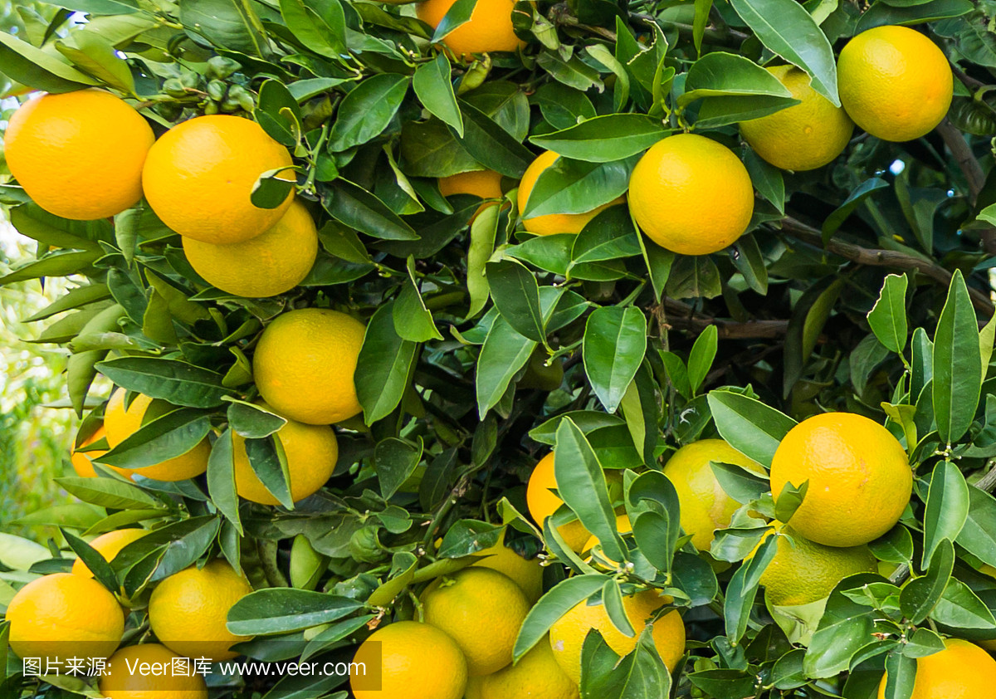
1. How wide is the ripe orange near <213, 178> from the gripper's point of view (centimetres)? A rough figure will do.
8
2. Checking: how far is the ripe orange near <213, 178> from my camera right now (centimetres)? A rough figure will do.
65
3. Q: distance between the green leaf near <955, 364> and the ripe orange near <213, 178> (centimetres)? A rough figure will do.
39
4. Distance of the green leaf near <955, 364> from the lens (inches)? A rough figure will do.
24
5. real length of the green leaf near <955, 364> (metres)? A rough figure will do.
0.09
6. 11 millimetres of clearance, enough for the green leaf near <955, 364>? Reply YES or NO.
NO
